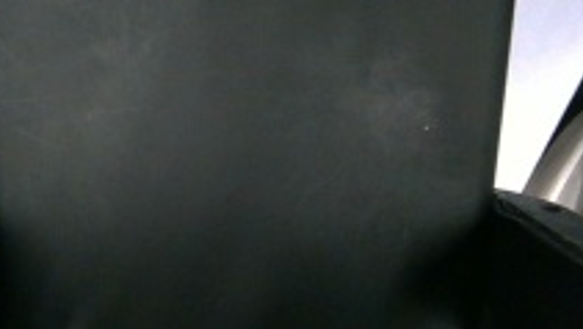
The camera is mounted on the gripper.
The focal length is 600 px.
Prompt: How far is the surface at 531,142 located from the black phone case seen at 230,170? Give it in inches. Use a full sentence.
Response: In the real scene, the surface at 531,142 and the black phone case seen at 230,170 are separated by 6.6 inches, point to point.

Prompt: Compute the depth difference, the surface at 531,142 minus the surface at 117,15. Give it in inches. Use a full sentence.
Response: The camera's distance to the surface at 531,142 is greater than its distance to the surface at 117,15 by 5.8 inches.

Prompt: In three-dimensional space, how far apart are the surface at 117,15 and the surface at 280,147? Give it in inches. Use a full sentence.
Response: The Euclidean distance from the surface at 117,15 to the surface at 280,147 measures 1.1 inches.

Prompt: Report the depth value at the black phone case seen at 230,170. Give it in inches. Use a full sentence.
Response: The range from the camera to the black phone case seen at 230,170 is 3.1 inches.

Prompt: What's the camera depth reading for the surface at 346,134? Give it in inches. Use a full sentence.
Response: The depth of the surface at 346,134 is 3.2 inches.

Prompt: I'm checking: the surface at 280,147 further than 1 inch from the camera?
Response: yes

Prompt: From this vantage point, how far off is the surface at 172,288? Give it in inches. Use a full sentence.
Response: The surface at 172,288 has a depth from the camera of 3.2 inches.

